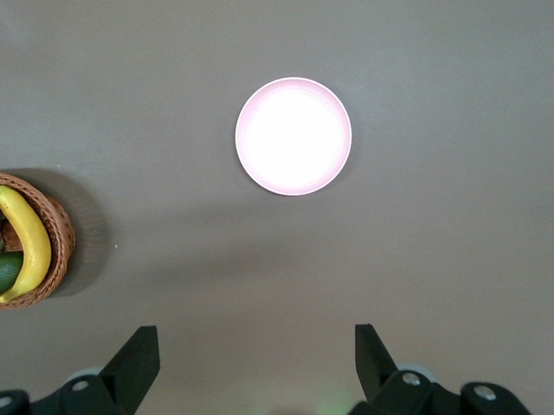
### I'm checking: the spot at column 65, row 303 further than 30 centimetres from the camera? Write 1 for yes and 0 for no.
1

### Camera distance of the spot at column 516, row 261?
61.8 centimetres.

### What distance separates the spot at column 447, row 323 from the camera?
64.4 centimetres.

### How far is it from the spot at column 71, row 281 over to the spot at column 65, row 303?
4.9 centimetres.

